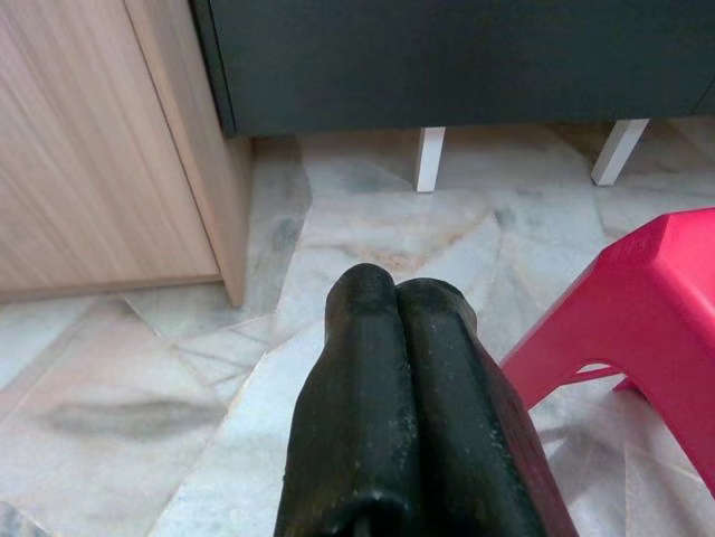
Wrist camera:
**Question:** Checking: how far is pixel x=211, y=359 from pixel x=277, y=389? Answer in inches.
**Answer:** 4.6

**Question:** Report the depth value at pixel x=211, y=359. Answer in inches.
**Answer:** 27.2

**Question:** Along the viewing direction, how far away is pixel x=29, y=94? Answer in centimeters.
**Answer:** 43.6

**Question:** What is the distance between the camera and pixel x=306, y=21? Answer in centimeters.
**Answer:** 57.3

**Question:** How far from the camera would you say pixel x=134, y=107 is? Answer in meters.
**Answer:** 0.458

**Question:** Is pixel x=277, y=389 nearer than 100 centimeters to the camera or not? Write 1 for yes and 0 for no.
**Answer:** 1

